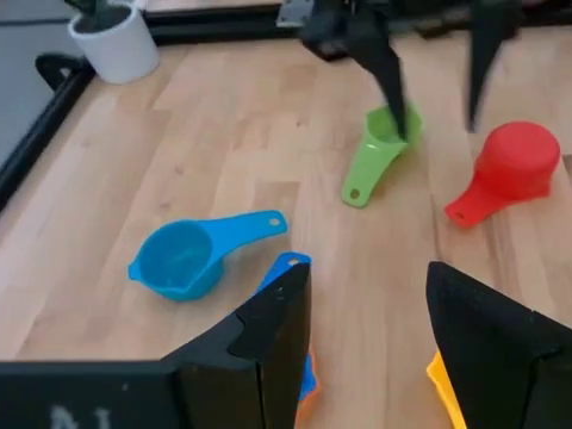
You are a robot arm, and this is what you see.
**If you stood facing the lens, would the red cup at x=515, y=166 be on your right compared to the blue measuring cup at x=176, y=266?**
no

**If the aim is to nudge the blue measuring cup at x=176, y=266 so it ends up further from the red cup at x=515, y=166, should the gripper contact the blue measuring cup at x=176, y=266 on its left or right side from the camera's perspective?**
right

